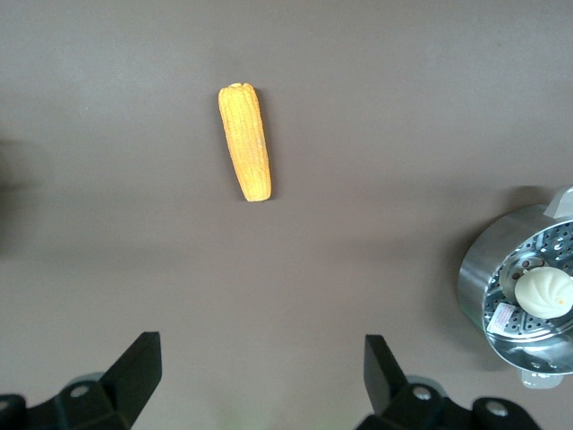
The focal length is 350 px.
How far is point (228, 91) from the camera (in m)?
0.430
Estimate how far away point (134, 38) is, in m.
0.448
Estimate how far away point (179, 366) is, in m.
0.596
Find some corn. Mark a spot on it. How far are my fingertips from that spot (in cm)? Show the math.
Where the fingertips would meet: at (266, 342), depth ≈ 16.4 cm
Corn: at (239, 109), depth ≈ 43.2 cm
Ahead = object depth - fingertip depth = 43.2 - 16.4 = 26.8 cm
Right of the fingertips ≈ -5.1 cm
Down from the fingertips ≈ -19.3 cm
Total distance = √(ahead² + right² + down²) = √(26.8² + (-5.1)² + (-19.3)²) = 33.4 cm
